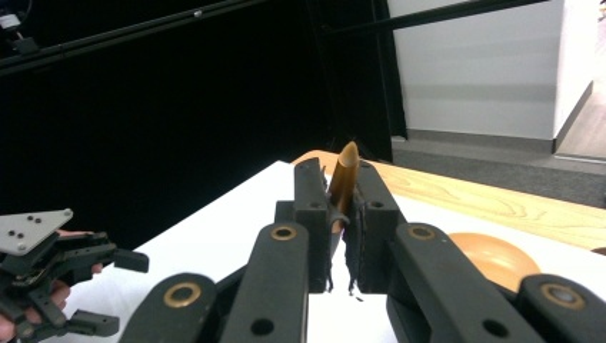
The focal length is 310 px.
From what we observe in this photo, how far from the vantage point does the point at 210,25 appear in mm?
1133

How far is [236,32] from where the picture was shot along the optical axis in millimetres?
1198

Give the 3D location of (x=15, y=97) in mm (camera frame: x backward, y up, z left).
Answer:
(-838, 199, 780)

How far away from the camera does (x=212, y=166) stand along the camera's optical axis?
123.9 centimetres

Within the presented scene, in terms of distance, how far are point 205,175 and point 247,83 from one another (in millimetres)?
409

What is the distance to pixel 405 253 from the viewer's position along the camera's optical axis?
0.066 m

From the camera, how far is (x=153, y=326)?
0.161 ft

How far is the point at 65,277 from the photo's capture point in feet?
1.096

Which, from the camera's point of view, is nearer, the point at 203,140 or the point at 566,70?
the point at 203,140

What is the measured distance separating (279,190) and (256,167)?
82.4 cm

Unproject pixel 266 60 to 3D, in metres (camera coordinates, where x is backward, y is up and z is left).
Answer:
(-1.303, 0.464, 0.151)

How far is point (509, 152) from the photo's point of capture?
60.77 inches

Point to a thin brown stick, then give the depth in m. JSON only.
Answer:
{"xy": [346, 177], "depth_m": 0.089}

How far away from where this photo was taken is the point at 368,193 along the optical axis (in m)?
0.085

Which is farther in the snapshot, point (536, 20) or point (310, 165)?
point (536, 20)

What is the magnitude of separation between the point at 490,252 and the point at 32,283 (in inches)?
15.91

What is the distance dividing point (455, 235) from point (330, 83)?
130.2cm

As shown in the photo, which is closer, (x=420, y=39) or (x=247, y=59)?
(x=247, y=59)
